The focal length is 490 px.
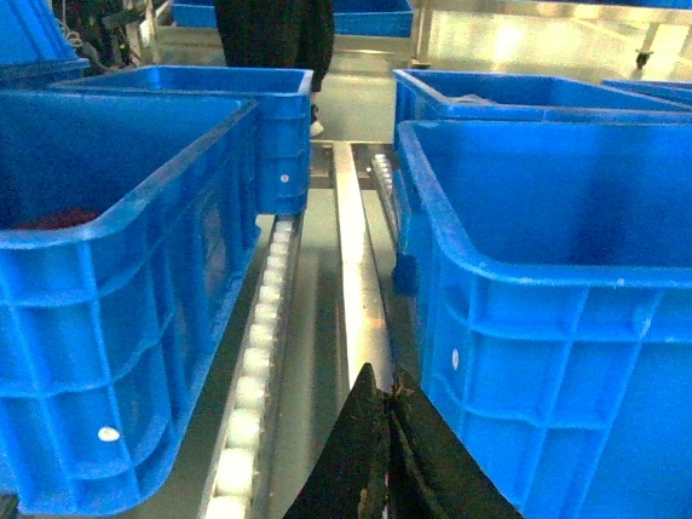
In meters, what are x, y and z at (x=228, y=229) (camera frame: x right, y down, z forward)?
(-0.112, -0.029, 0.465)

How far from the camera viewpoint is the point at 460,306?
8.10 inches

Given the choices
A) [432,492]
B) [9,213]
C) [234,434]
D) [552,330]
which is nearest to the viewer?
[432,492]

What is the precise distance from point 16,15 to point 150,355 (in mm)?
784

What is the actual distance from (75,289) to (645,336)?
9.13 inches

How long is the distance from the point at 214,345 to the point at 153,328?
13.9 cm

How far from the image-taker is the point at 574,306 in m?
0.19

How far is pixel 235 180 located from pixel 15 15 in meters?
0.58

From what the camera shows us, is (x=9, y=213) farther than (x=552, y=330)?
Yes

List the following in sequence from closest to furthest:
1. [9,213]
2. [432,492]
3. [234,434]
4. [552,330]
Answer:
[432,492] → [552,330] → [234,434] → [9,213]

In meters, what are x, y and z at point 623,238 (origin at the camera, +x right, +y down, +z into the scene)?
(0.308, -0.023, 0.543)

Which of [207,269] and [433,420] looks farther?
[207,269]

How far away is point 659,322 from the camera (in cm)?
19.0

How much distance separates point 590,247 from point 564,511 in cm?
38.7

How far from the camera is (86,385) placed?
22.2cm

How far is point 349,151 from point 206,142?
0.61 m

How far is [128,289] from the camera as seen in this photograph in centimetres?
22.8

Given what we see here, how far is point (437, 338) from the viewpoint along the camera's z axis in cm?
25.3

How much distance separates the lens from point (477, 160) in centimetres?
50.1

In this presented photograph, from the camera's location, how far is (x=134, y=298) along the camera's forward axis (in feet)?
0.77

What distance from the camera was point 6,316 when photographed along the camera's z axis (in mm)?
203

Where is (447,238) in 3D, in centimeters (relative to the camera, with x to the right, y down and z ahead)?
(4.4, -0.9, 21.5)

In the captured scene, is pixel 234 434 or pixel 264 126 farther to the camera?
pixel 264 126
